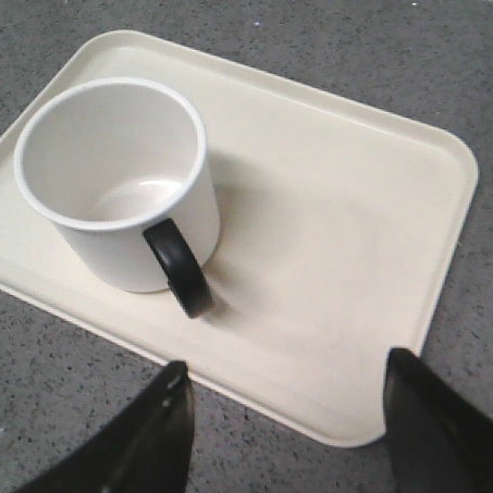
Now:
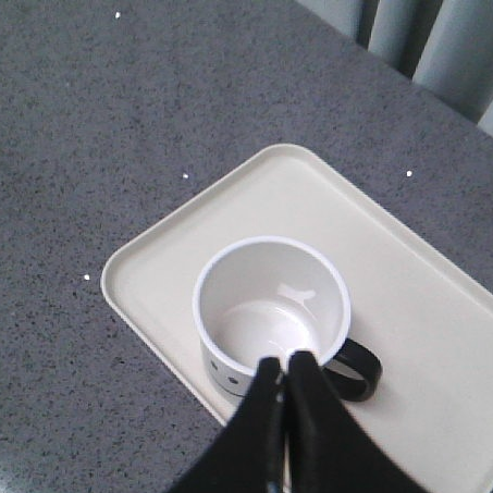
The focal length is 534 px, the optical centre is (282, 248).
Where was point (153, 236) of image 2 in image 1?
out of view
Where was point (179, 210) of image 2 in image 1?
[1, 140]
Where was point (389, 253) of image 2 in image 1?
[260, 108]
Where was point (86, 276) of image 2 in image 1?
out of view
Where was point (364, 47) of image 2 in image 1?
out of view
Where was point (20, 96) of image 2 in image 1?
out of view
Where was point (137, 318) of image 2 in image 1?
out of view
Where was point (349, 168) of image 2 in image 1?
[191, 37]
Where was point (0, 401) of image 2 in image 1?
out of view
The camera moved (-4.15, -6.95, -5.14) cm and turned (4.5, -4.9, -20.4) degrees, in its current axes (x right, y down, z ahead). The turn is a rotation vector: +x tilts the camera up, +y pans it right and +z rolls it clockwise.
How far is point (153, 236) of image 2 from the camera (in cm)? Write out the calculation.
Same point in image 1: out of view, so can't triangulate
Depth ≈ 43.0 cm
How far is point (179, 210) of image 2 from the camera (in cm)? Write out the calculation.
Same point in image 1: (1, 140)
Lens distortion: small
Corrected for the turn = (1, 140) rotated by (-4.5, 4.9, 20.4) degrees = (105, 107)
Disparity in y = 107 − 210 = -103 px
Pixels from centre = 107 − 248 = -141 px
Depth = (focal length × move down − pixels from centre × move ahead) ÷ disparity = (534 × (-6.95) − (-141) × (-5.14)) ÷ (-103) = (-3711.3 − 724.74) ÷ (-103) = -4436.04 ÷ (-103) = 43.1 cm
